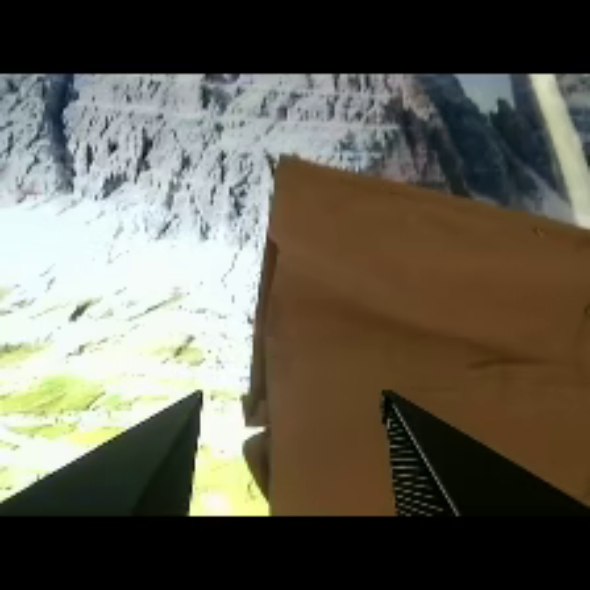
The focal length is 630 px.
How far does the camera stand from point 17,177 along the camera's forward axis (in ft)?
1.575

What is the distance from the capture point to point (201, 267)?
1.560 feet

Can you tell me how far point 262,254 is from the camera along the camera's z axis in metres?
0.495

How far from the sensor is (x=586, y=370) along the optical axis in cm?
50.9

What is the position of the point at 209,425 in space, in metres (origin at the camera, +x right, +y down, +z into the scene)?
(-0.044, 0.080, 0.425)

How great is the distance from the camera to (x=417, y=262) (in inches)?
20.37

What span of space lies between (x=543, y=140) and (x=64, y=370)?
510 mm

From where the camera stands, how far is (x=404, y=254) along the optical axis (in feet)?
1.702

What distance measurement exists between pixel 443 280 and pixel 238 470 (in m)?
0.228

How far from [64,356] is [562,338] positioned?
1.270 ft

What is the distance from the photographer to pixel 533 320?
20.36 inches

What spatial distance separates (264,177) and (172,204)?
0.084 metres

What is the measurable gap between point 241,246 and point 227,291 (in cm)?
4.2

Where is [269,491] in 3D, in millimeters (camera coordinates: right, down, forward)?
(-3, 122, 416)

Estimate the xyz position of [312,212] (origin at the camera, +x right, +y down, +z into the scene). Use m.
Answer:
(0.031, -0.078, 0.525)

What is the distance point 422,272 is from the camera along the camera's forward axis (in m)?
0.513

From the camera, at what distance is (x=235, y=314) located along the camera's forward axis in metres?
0.463

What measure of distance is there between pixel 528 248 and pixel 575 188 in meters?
0.115
